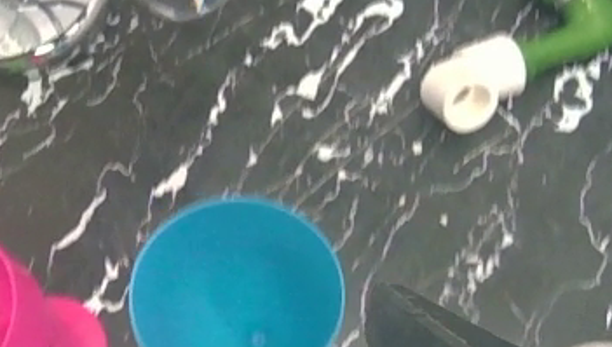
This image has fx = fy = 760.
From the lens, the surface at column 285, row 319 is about 38.8 cm away.
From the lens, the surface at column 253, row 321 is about 40.2 cm away.
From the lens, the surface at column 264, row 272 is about 36.7 cm away.
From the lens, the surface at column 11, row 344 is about 29.4 cm away.
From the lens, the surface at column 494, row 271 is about 46.5 cm away.
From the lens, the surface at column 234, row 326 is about 39.9 cm away.
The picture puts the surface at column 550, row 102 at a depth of 50.2 cm.
